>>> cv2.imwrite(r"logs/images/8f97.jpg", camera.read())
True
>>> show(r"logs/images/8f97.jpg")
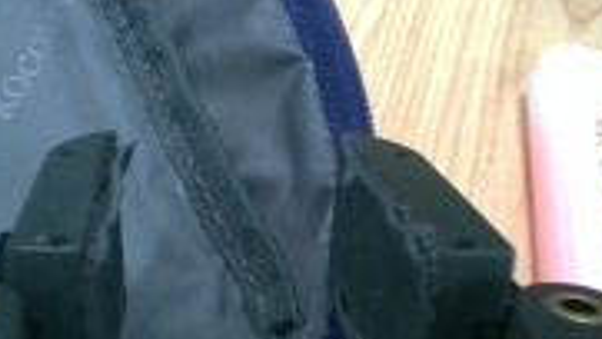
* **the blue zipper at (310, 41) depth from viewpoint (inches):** 5.6
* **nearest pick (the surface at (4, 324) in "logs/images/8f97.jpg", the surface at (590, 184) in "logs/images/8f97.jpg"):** surface at (4, 324) in "logs/images/8f97.jpg"
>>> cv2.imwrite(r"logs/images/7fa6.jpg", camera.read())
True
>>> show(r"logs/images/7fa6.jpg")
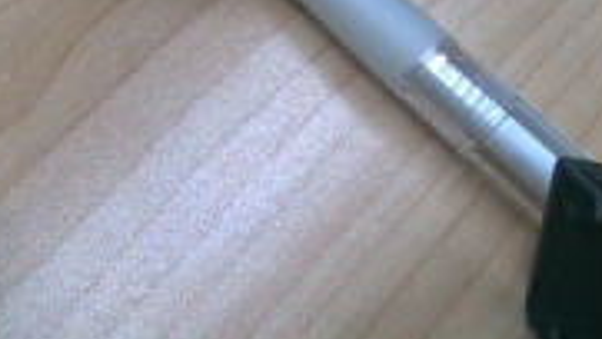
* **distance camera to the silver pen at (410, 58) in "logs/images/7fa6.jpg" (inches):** 4.4
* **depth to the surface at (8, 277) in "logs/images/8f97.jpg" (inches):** 2.9
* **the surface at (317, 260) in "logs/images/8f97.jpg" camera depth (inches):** 5.0
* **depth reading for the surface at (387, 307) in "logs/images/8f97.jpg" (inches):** 3.5
